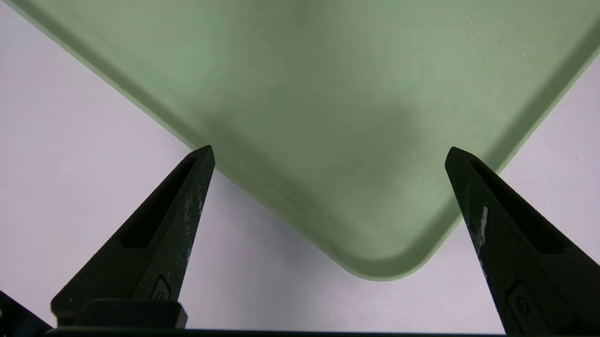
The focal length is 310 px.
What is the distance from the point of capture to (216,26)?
17.6 cm

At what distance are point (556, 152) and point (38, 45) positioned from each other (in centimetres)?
31.8

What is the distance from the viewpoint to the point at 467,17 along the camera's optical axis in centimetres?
17.9

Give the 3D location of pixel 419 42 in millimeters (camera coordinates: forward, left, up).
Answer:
(179, -69, 76)

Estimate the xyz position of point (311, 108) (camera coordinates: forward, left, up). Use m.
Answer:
(0.180, -0.005, 0.037)

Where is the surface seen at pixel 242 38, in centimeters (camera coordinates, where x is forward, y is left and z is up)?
(17.6, 3.5, 7.7)

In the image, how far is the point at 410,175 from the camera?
18.4 centimetres

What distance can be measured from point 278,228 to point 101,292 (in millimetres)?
127

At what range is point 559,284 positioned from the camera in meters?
0.063

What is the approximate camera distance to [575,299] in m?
0.061

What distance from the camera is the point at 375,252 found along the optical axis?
0.610 feet

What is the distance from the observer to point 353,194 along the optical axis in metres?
0.183

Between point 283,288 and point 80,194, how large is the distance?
13.5cm

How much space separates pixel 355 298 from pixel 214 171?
4.62 inches

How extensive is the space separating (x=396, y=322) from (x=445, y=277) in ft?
0.137

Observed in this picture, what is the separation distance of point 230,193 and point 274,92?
0.215 feet

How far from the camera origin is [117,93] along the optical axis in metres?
0.178

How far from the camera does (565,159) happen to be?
0.188 meters
